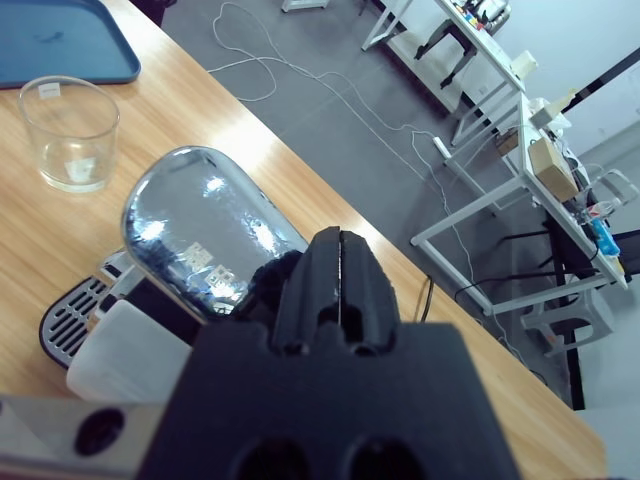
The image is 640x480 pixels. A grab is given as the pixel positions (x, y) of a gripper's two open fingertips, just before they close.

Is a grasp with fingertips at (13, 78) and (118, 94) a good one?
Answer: No

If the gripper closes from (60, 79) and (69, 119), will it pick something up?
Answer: Yes

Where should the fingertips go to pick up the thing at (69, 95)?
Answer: [[10, 118], [126, 129]]

